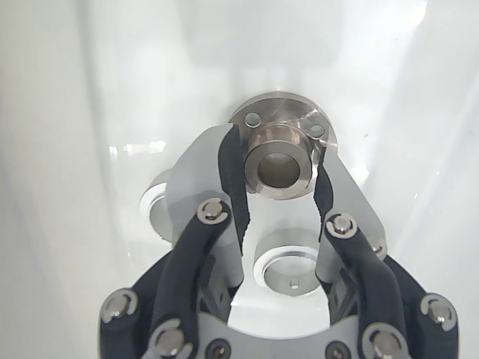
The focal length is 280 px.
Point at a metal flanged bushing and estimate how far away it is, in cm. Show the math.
Location: (285, 131)
Edges: (273, 93), (300, 196)
Apparent size = √((300 - 273)² + (196 - 93)²) = 106 px
Physical size ≈ 4.9 cm
Depth = focal length × physical size / apparent size = 280 × 4.9 / 106 = 12.9 cm
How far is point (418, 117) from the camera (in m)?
0.13
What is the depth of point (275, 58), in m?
0.12
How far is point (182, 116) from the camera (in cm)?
13.8
